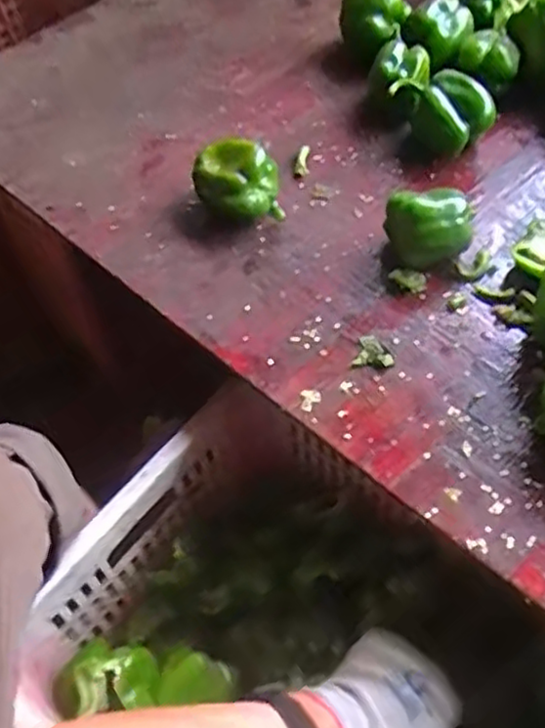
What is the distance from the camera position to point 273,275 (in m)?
0.68

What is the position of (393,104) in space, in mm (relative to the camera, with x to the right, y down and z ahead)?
(129, -278, 765)

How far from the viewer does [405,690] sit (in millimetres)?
482

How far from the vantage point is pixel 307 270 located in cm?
67.6

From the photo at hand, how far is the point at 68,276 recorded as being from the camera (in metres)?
0.99

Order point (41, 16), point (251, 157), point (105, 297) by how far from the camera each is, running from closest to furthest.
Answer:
point (251, 157), point (105, 297), point (41, 16)

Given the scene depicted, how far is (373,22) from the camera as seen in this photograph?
0.82m

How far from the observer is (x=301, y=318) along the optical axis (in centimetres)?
64.0

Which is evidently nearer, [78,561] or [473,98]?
[78,561]

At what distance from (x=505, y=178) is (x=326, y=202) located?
0.621ft

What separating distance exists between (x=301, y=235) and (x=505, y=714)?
0.47 metres

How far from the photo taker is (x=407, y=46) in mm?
785

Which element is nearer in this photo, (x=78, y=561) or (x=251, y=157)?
(x=78, y=561)

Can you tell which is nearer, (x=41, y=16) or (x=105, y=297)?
(x=105, y=297)

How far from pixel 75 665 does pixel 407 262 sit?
0.47m

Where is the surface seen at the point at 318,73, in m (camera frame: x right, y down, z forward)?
(0.058, -0.362, 0.896)

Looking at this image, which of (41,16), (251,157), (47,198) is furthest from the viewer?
(41,16)

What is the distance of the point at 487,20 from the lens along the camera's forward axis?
0.82 metres

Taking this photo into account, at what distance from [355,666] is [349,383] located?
220 millimetres

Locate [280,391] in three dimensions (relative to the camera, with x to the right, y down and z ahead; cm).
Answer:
(0.7, 2.3, 59.4)

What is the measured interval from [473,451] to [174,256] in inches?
13.86

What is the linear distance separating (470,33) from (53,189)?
0.50 m

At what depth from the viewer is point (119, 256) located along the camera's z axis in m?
0.71
